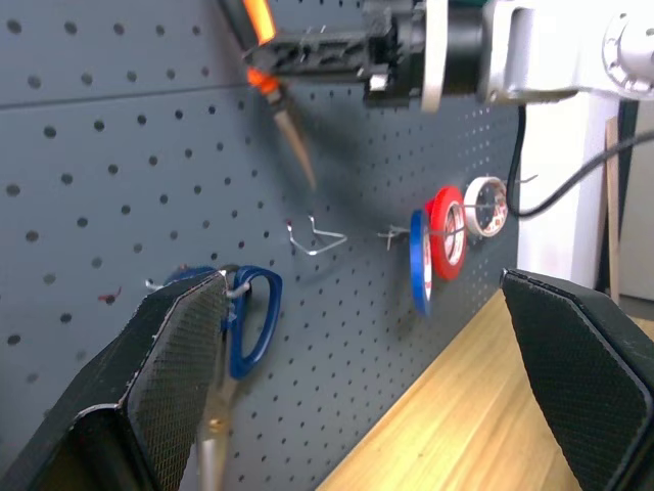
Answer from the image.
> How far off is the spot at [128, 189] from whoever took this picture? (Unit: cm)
23.9 cm
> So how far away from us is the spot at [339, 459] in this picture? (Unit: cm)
43.2 cm
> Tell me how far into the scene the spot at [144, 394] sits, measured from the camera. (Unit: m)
0.063 m
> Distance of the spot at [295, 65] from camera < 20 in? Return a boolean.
True
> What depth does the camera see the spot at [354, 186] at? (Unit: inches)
15.0 in
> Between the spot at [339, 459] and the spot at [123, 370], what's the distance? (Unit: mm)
427 mm
